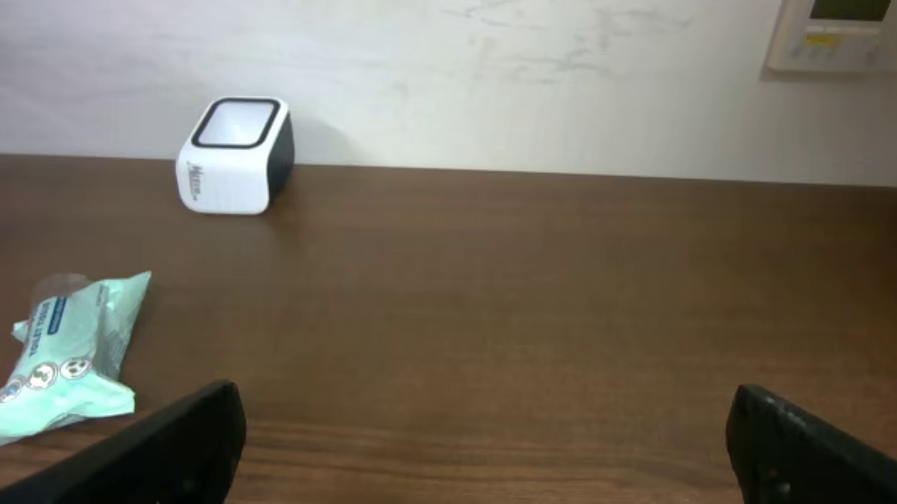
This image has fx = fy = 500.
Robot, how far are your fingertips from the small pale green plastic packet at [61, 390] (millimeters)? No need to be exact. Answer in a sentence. The distance from the fingertips to the small pale green plastic packet at [61, 390] is 292 millimeters.
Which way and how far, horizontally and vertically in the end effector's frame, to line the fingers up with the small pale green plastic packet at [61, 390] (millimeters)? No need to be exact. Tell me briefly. Move the gripper 230 millimeters left and 121 millimeters down.
